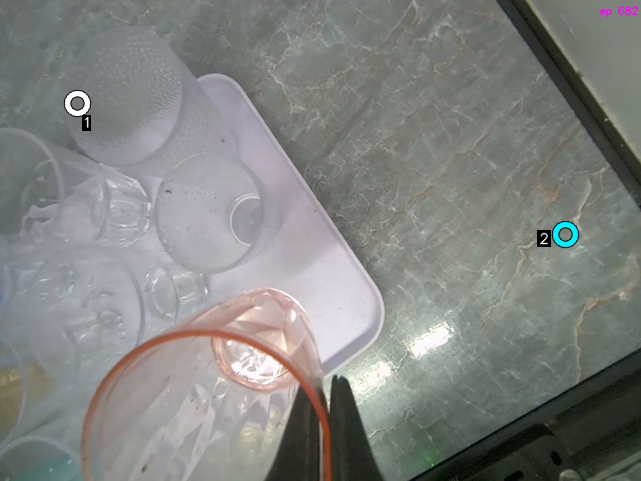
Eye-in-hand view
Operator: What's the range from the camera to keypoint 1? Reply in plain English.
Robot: Seen from the camera, keypoint 1 lies at a depth of 16.1 centimeters.
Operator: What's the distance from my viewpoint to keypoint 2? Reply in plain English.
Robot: From the lens, keypoint 2 is about 22.0 centimeters away.
